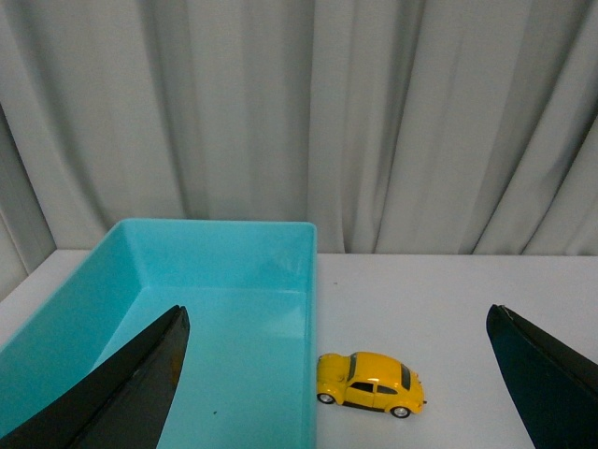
To point straight at the whole toy at (369, 383), the robot's hand shifts in its camera picture down.
Compared with the jaws, the whole toy at (369, 383) is off to the right.
Projected onto the approach axis, the distance from the fingertips to the whole toy at (369, 383) comes to 14 centimeters.
